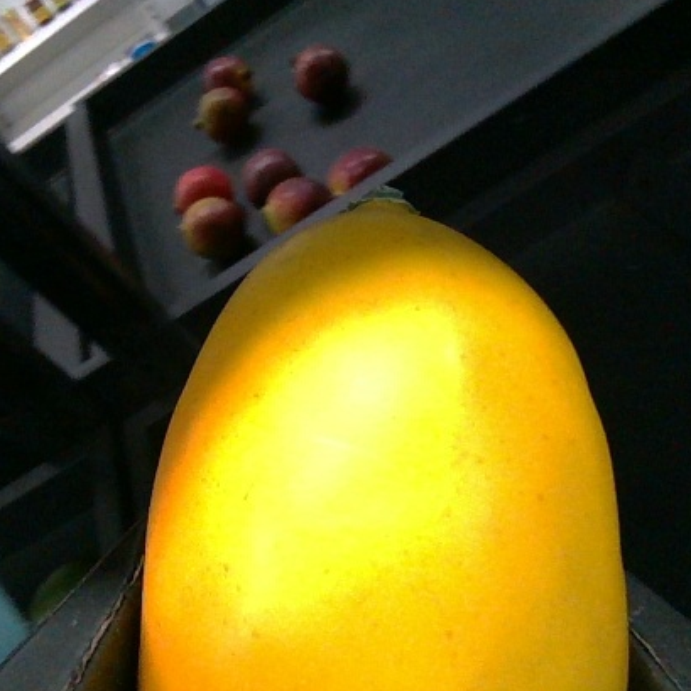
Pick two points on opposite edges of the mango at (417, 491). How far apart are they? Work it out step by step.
True size: about 5.0 cm
Edges: (154, 491), (614, 491)
Size in the image = 614 - 154 = 460 px
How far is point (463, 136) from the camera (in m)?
0.68
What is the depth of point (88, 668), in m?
0.07
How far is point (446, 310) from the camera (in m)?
0.07
